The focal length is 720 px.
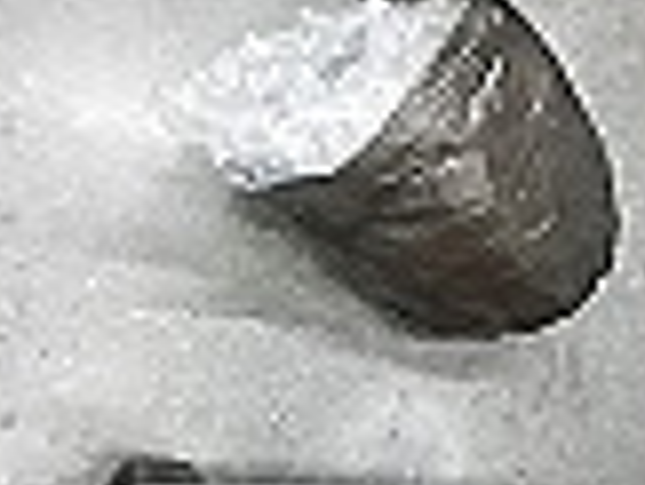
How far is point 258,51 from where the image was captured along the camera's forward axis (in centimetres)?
65.4

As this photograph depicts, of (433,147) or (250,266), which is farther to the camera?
(250,266)

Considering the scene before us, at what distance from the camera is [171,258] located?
719 millimetres

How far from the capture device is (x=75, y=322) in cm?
68.5

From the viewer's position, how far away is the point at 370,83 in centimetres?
57.2

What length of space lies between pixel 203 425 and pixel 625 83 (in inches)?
27.12

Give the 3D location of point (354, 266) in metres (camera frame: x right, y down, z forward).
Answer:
(0.031, 0.023, 0.689)

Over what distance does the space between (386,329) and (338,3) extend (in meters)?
0.37

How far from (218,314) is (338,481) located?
0.20 meters

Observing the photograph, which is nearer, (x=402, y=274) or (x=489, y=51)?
(x=489, y=51)

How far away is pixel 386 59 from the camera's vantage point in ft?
1.99

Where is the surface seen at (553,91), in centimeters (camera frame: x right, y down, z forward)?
(20.0, -13.1, 61.5)

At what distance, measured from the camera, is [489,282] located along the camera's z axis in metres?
0.64

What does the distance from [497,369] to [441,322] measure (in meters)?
0.14

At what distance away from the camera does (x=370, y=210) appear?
59.5 centimetres

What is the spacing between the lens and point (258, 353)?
0.72 meters

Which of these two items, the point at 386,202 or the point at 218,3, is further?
the point at 218,3

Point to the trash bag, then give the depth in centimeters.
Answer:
(481,210), 58.6 centimeters
